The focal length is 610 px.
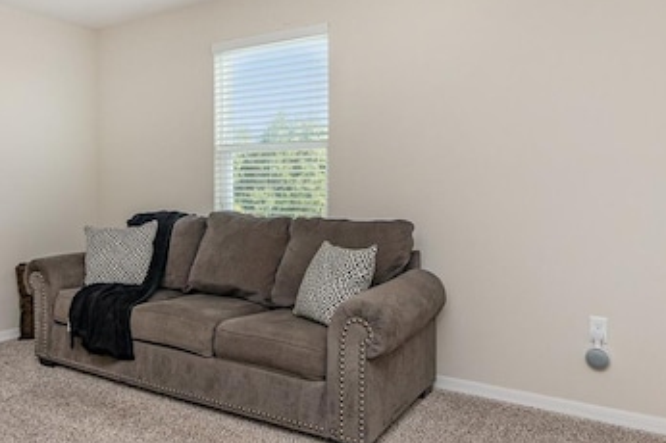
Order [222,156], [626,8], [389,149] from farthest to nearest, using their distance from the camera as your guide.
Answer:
1. [222,156]
2. [389,149]
3. [626,8]

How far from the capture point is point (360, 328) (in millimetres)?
2577

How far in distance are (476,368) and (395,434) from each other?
0.78 metres

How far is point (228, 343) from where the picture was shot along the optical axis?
291cm

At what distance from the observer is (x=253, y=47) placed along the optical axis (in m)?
4.02

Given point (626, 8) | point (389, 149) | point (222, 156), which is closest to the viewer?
point (626, 8)

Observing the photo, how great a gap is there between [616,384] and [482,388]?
63 centimetres

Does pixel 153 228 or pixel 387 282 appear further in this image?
pixel 153 228

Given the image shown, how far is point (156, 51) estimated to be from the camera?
14.6ft

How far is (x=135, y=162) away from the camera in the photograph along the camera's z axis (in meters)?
4.62

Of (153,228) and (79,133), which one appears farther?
(79,133)

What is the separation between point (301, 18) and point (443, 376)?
7.54 feet

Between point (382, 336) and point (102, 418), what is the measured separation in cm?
141

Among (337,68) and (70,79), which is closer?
(337,68)

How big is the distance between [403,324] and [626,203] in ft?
4.04

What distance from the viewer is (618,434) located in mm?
2986

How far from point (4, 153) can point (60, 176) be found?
52 cm

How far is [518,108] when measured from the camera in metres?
3.26

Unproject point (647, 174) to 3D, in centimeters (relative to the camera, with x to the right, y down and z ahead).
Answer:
(141, -23, 301)

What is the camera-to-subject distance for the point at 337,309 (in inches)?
105

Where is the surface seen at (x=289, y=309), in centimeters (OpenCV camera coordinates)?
(-25, 46, 326)

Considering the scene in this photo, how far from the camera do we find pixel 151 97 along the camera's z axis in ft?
14.8

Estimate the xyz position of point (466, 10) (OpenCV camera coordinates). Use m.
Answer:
(0.70, -1.14, 3.34)
